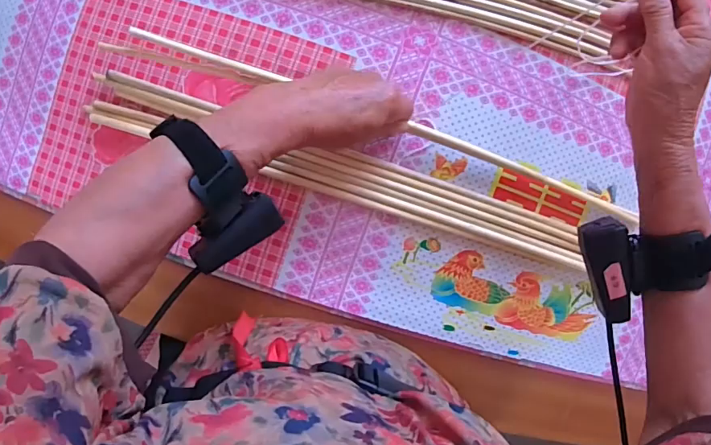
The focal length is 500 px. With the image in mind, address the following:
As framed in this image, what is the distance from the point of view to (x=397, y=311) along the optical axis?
0.491m

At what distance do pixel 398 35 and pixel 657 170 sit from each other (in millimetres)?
268

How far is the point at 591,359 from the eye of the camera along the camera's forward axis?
51.9 centimetres

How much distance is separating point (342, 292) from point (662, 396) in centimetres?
30.7

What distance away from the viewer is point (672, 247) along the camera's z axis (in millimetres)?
271

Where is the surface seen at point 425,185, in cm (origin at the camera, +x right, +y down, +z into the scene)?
(6.6, -3.5, 46.3)

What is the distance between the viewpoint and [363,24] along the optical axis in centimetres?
43.7

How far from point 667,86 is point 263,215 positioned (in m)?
0.281

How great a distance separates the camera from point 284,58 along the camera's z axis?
17.38 inches

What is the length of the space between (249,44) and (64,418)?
1.187ft

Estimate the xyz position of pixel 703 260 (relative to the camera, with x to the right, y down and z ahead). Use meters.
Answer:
(0.218, 0.025, 0.256)

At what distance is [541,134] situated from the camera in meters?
0.465

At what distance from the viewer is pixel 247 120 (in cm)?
32.0

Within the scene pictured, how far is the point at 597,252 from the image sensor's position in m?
0.303

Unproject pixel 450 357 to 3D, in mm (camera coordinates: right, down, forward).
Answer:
(99, 144, 507)

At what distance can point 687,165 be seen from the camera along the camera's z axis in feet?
0.856

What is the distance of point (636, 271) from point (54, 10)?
580mm
